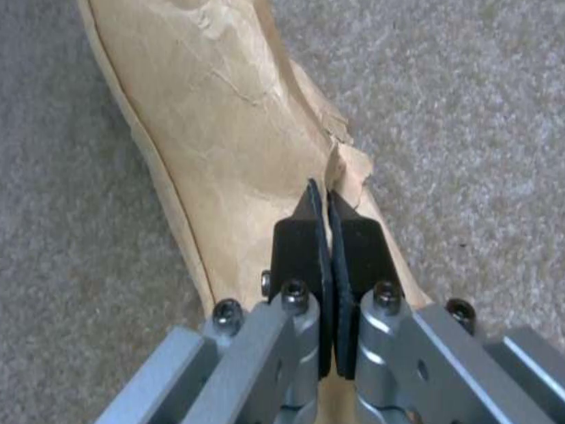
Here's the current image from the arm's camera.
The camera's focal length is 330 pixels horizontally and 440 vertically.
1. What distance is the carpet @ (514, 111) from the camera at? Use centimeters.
17.0 cm
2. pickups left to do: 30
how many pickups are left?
there are 30 pickups left.
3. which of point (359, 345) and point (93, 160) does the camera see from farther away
point (93, 160)
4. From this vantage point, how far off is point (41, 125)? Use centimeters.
18.3 cm
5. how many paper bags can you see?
there's one paper bag.
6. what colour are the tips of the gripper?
black
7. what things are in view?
a brown paper bag, a carpet and a gripper
